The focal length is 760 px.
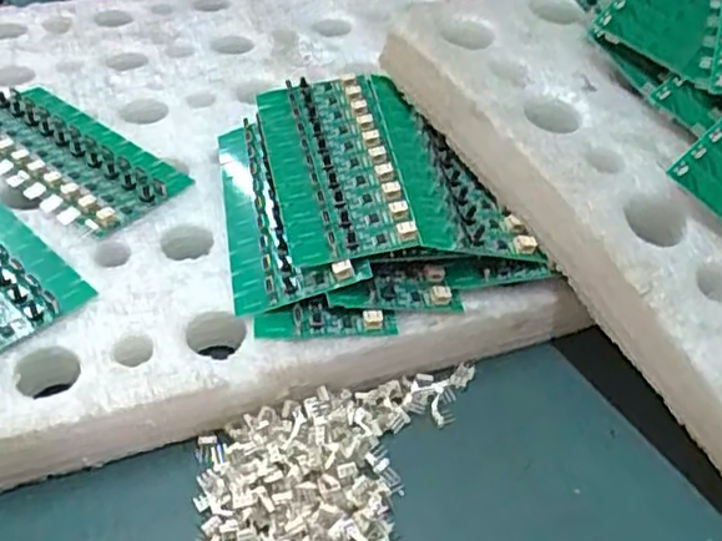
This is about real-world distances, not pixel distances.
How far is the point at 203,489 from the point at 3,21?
382 mm

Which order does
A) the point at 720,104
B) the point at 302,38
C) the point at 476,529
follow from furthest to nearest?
1. the point at 302,38
2. the point at 720,104
3. the point at 476,529

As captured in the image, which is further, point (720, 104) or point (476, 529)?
point (720, 104)

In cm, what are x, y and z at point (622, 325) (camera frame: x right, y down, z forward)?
(10.9, 2.3, 32.2)

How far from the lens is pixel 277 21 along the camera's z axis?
1.724ft

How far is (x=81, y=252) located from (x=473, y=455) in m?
0.20

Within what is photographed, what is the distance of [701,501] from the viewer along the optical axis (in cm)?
32.0

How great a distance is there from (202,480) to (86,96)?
266 millimetres

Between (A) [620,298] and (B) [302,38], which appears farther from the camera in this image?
(B) [302,38]

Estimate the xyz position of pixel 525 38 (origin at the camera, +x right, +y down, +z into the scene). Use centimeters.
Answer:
(8.6, -12.1, 40.1)

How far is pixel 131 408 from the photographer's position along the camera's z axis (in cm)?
29.9

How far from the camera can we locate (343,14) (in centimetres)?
54.5

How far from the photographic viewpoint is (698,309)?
1.001 feet

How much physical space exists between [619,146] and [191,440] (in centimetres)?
23.2

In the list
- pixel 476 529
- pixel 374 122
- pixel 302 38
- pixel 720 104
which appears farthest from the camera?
pixel 302 38

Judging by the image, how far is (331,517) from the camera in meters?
0.29

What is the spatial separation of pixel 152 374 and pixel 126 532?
62 millimetres

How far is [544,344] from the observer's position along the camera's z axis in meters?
0.37

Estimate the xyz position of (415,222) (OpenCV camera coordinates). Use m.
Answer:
(0.024, -0.021, 0.340)

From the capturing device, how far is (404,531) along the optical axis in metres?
0.30

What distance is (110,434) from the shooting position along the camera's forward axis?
0.30m

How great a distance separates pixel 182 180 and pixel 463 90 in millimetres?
152
